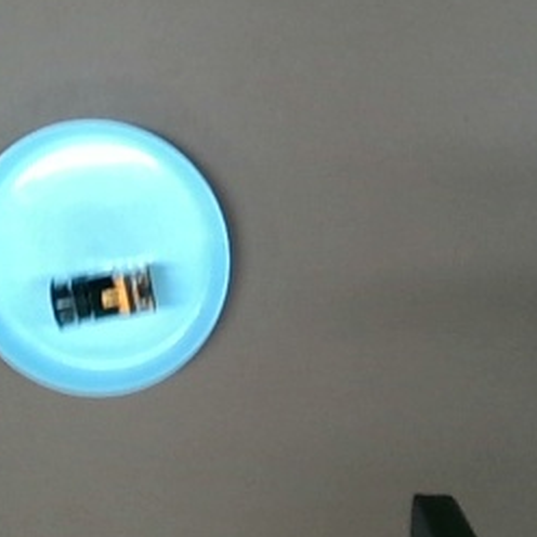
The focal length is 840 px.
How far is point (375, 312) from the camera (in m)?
0.571
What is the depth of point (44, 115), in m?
0.575
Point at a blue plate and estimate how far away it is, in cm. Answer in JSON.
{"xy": [87, 198], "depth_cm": 57.2}
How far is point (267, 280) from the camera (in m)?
0.575
